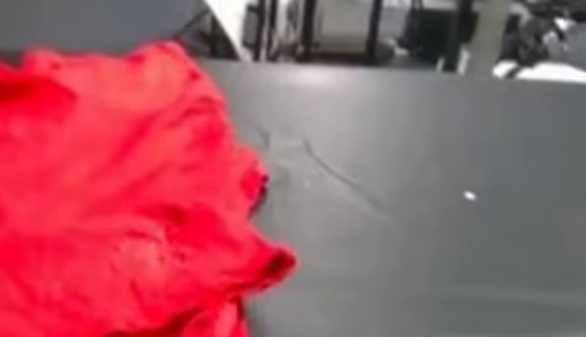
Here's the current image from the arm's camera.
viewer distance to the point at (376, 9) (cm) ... 340.3
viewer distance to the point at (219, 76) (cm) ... 57.1
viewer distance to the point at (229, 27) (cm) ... 311.0
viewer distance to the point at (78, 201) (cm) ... 33.6
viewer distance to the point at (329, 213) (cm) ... 37.6
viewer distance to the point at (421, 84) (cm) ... 59.7
